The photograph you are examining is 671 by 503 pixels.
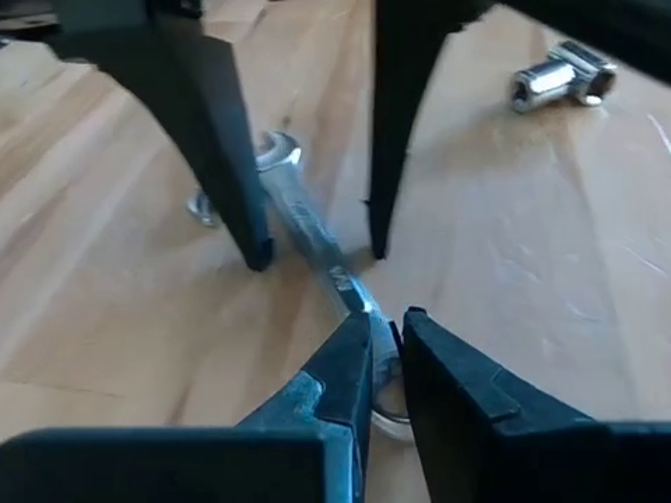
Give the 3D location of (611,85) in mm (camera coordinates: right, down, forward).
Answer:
(113, -68, 180)

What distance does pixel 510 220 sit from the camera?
0.483 feet

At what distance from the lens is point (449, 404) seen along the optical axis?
7.1cm

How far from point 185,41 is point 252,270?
69 millimetres

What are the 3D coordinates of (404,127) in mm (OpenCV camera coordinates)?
(19, -34, 123)

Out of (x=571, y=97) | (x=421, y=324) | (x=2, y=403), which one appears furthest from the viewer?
(x=571, y=97)

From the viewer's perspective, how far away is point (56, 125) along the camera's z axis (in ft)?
0.775

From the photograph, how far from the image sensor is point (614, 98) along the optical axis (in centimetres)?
18.5

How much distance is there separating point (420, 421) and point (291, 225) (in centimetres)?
8.6

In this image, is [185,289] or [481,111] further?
[481,111]

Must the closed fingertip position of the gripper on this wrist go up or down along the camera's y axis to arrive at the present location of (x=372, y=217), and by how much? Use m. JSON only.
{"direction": "up", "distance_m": 0.029}

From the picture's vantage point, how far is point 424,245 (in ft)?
0.476

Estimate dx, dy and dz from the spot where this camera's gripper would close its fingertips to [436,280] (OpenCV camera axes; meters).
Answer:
(0.017, -0.010, 0.026)

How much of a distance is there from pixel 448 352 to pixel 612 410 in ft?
0.176

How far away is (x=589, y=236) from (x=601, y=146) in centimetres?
4.9

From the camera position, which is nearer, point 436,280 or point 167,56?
point 167,56

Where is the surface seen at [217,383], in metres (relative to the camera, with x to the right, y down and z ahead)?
(-0.032, 0.036, 0.122)

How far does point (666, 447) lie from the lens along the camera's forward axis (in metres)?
0.034

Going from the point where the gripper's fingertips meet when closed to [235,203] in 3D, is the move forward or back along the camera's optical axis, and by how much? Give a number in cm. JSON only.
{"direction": "forward", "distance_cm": 2.8}

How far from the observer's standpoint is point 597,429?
36 mm

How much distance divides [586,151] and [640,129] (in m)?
0.026

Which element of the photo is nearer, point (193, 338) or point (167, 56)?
point (167, 56)

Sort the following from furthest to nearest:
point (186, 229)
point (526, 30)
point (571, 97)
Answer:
point (526, 30) > point (571, 97) > point (186, 229)

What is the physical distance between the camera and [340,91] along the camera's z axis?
8.64 inches

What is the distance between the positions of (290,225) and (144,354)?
0.200 feet

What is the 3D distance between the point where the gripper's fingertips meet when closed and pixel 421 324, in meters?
0.015

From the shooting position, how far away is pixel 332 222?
15.8 centimetres
